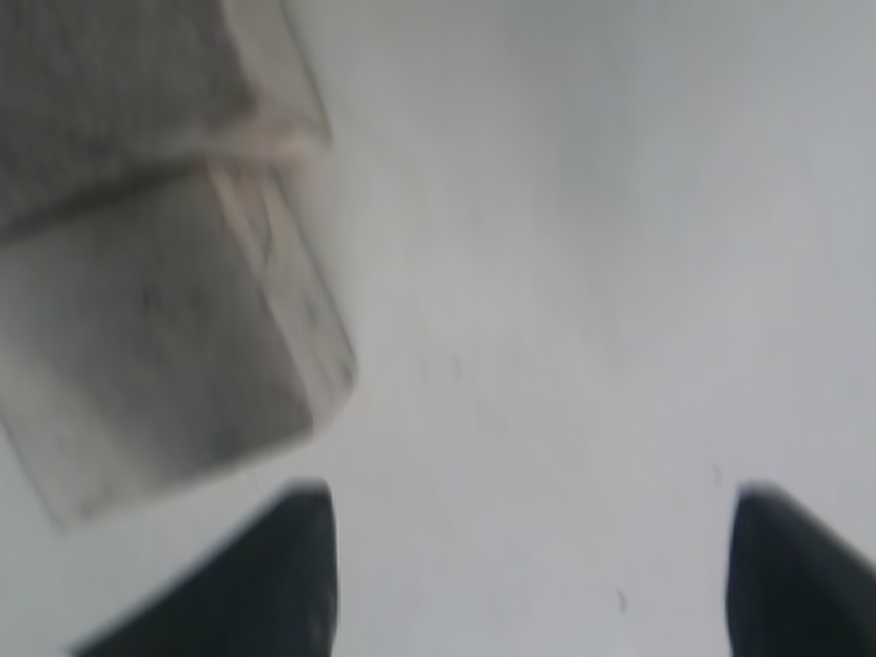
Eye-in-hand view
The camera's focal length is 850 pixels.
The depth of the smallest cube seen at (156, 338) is 0.105 m.
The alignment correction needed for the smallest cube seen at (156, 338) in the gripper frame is 0.045 m left and 0.032 m up.
